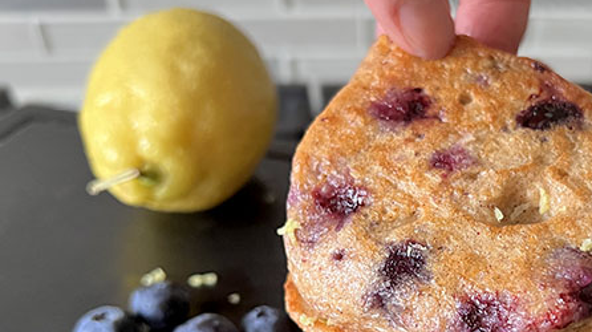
What gripper opening do I need for the yellow lemon at x=177, y=112?

0.059m.

Order the yellow lemon at x=177, y=112 and the top pancake at x=477, y=205 by distance to the camera: which is closest?

The top pancake.

Estimate the camera's range to the stack of pancakes at x=491, y=292.

0.247m.

